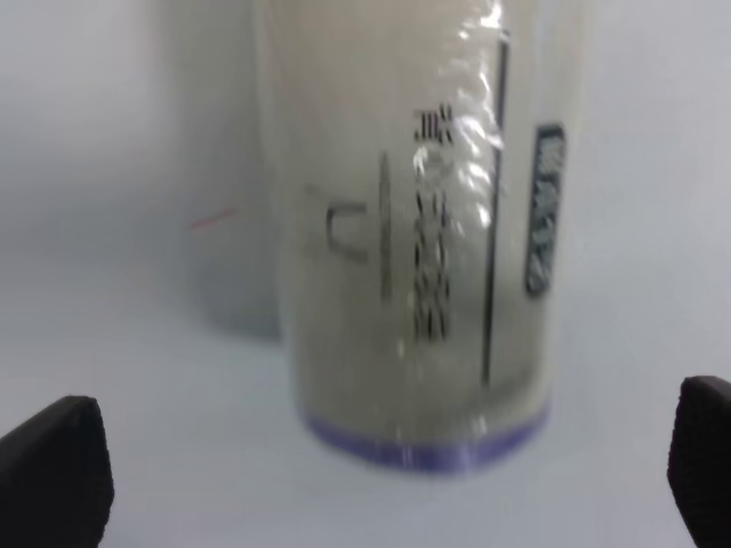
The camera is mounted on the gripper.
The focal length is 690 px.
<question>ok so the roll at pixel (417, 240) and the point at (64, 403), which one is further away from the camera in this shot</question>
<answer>The roll at pixel (417, 240).</answer>
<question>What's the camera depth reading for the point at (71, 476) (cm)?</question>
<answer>About 10.6cm.</answer>
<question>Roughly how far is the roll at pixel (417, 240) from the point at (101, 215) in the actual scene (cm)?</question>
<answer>About 10.1cm.</answer>
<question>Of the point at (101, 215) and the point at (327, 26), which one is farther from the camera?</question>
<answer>The point at (101, 215).</answer>
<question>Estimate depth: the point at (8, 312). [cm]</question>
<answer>About 20.1cm.</answer>
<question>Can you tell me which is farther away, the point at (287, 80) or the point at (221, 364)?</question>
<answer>The point at (221, 364).</answer>
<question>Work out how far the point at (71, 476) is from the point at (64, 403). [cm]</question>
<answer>About 1.3cm.</answer>
